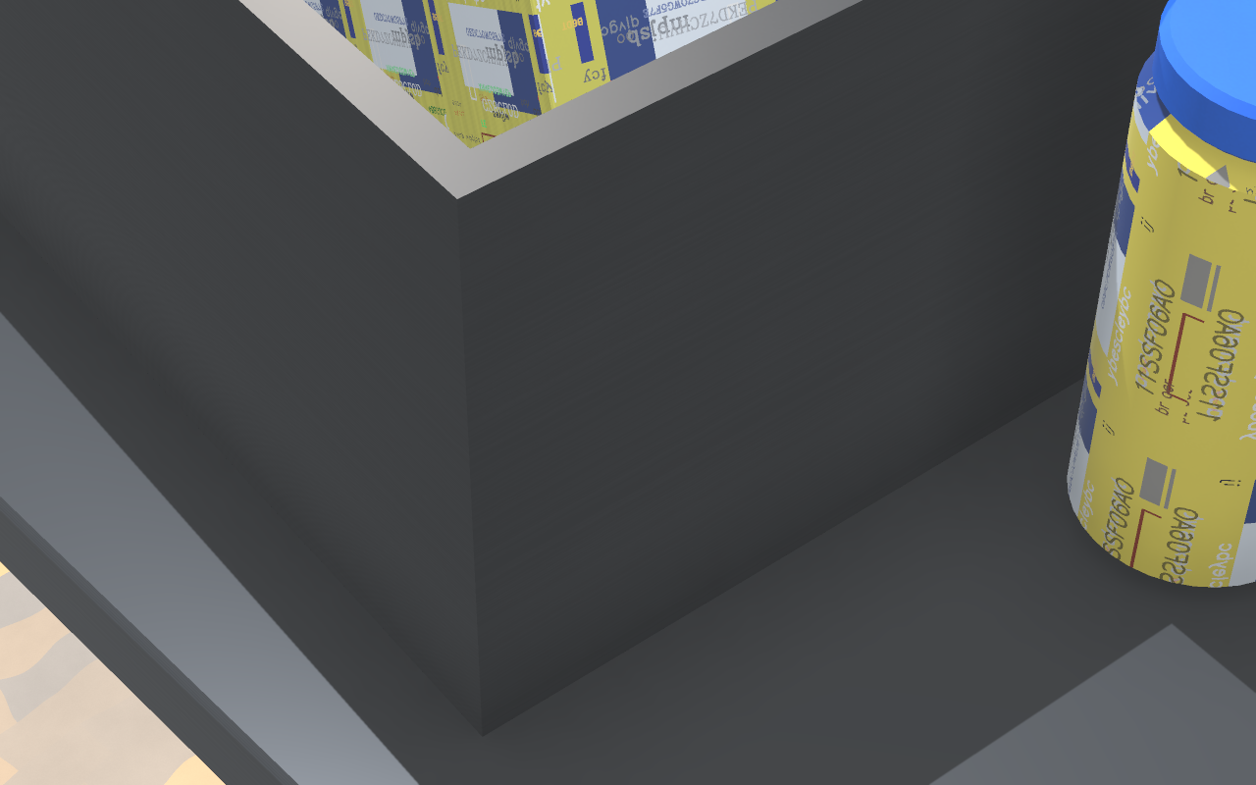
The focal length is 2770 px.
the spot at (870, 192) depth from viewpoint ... 62.7 cm.
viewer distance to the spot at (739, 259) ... 60.9 cm.
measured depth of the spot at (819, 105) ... 59.4 cm.
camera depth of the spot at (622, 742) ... 65.7 cm.
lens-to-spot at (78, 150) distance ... 70.7 cm.
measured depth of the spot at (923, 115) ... 62.2 cm.
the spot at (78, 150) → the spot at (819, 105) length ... 21.4 cm.
